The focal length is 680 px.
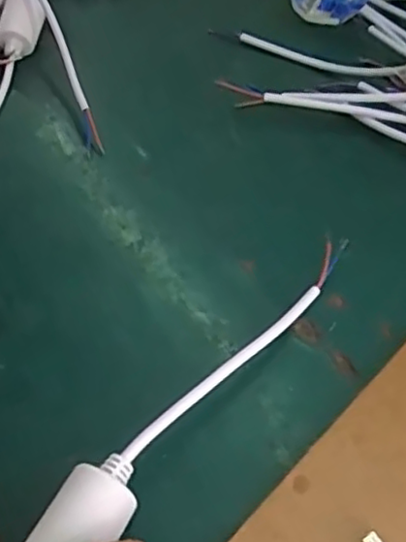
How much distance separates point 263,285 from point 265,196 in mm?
69

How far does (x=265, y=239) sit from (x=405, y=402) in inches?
4.56

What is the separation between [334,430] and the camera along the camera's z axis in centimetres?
29.3

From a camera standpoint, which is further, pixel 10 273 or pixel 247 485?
pixel 10 273

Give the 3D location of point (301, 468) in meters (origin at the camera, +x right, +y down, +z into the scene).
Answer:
(0.040, 0.080, 0.282)

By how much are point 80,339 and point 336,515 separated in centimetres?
13.9

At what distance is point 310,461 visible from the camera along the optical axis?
0.28 metres

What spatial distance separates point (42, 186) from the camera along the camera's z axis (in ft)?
1.29

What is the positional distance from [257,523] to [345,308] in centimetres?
11.7

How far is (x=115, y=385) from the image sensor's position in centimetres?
31.4

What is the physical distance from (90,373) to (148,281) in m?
0.06

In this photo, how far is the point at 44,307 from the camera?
0.34 m

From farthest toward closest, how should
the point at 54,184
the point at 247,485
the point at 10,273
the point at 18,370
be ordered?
1. the point at 54,184
2. the point at 10,273
3. the point at 18,370
4. the point at 247,485

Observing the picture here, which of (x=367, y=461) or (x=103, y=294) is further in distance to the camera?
(x=103, y=294)

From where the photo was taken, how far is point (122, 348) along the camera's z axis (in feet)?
1.07

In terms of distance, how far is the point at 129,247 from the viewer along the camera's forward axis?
14.32 inches

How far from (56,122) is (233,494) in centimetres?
26.0

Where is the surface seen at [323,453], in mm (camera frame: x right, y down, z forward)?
(49, 75, 287)

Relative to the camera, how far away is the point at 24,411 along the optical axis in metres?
0.30

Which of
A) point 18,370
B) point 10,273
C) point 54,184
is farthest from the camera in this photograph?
point 54,184

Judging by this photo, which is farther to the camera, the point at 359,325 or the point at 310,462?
the point at 359,325

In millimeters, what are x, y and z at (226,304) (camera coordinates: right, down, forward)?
(11, 17, 341)

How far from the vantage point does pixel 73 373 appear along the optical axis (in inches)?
12.46
